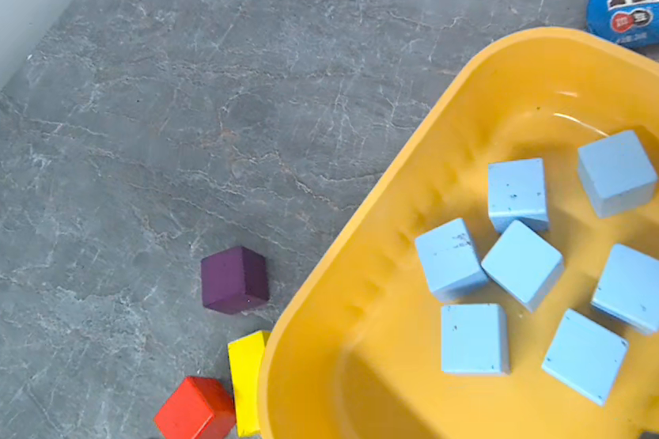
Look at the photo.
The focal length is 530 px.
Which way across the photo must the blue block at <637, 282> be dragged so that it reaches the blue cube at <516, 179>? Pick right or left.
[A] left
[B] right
[A] left
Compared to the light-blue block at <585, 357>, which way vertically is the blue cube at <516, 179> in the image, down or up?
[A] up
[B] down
[A] up
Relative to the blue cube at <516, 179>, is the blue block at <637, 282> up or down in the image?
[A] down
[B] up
[A] down
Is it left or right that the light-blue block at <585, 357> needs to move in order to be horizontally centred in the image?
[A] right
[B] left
[B] left
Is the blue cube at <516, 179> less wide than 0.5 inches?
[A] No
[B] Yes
[A] No
